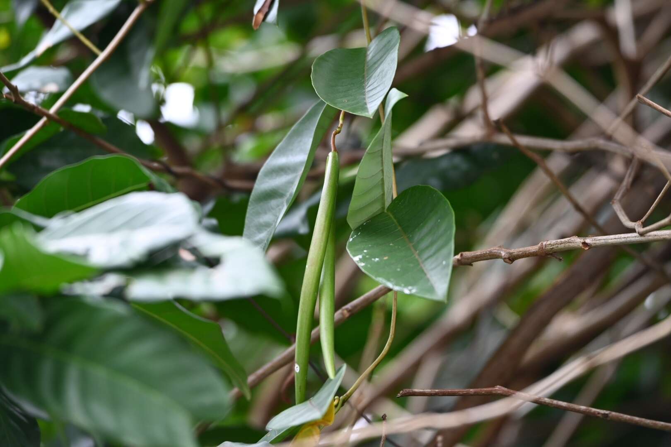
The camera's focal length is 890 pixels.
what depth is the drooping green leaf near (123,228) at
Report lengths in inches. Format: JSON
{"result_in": 13.8}
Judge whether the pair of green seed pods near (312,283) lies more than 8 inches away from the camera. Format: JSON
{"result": true}
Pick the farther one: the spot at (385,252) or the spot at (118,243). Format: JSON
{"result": "spot at (385,252)"}
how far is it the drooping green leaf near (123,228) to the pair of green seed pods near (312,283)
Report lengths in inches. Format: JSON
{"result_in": 4.0}
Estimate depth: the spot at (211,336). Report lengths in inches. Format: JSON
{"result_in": 17.6}
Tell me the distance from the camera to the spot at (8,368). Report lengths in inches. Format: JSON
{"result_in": 13.4}
